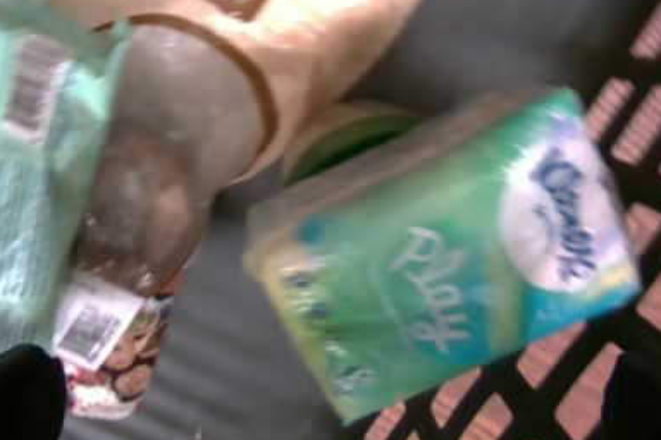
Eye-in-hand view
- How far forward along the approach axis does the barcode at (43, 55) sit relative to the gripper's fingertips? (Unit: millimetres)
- 79 mm
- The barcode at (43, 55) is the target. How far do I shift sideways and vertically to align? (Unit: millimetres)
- Left by 76 mm, then up by 36 mm
